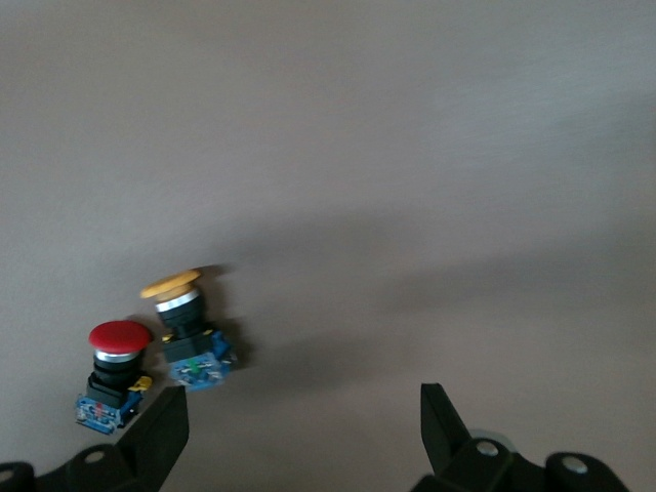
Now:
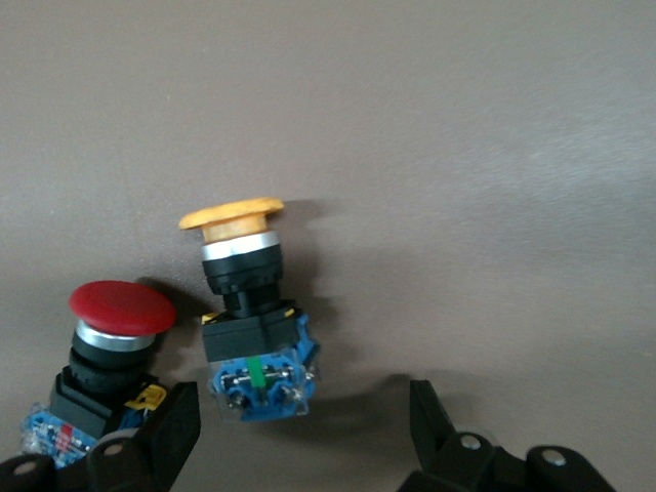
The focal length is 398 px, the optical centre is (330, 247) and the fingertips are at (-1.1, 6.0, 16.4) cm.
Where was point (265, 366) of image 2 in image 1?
[197, 362]
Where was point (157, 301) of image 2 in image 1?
[138, 331]
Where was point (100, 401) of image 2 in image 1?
[114, 388]
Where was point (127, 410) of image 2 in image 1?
[130, 392]
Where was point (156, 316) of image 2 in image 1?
[138, 340]
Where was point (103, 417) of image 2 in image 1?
[117, 397]
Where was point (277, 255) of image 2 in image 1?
[198, 302]
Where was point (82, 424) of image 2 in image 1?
[107, 402]
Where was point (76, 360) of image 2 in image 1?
[97, 369]
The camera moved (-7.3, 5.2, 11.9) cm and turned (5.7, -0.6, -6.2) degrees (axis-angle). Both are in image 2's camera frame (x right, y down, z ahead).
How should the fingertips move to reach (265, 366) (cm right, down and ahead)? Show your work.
Same point in image 1: (197, 362)
Lens distortion: small
Corrected for the turn = (197, 362) rotated by (-5.7, 0.6, 6.2) degrees = (183, 390)
Disparity in x = 183 - 265 = -82 px
Pixels from centre = 183 - 330 = -147 px
Depth = (focal length * move right - pixels from centre * move ahead) / disparity = (398 * (-7.3) - (-147) * 11.9) / (-82) = (-2905.4 - (-1749.3)) / (-82) = -1156.1 / (-82) = 14.1 cm
Right of the camera = (x - centre x) * depth / focal length = (265 - 330) * 14.1 / 398 = -2.3 cm
Down from the camera = (y - centre y) * depth / focal length = (366 - 247) * 14.1 / 398 = 4.2 cm
From the fingertips = (right, down, depth) - fingertips = (-2.3, 4.2, 14.1) - (-1.1, 6.0, 16.4) = (-1.2, -1.8, -2.3) cm
Between the fingers? no
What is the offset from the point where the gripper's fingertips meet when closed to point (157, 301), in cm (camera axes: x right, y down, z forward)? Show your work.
Same point in image 1: (138, 331)
Lens distortion: small
Corrected for the turn = (138, 331) rotated by (-5.7, 0.6, 6.2) degrees = (128, 351)
Disparity in y = 351 - 301 = 50 px
Pixels from centre = 351 - 247 = 104 px
Depth = (focal length * move down - pixels from centre * move ahead) / disparity = (398 * 5.2 - 104 * 11.9) / 50 = (2069.6 - 1237.6) / 50 = 832 / 50 = 16.6 cm
Right of the camera = (x - centre x) * depth / focal length = (157 - 330) * 16.6 / 398 = -7.2 cm
Down from the camera = (y - centre y) * depth / focal length = (301 - 247) * 16.6 / 398 = 2.3 cm
From the fingertips = (right, down, depth) - fingertips = (-7.2, 2.3, 16.6) - (-1.1, 6.0, 16.4) = (-6.1, -3.7, 0.2) cm
Between the fingers? no
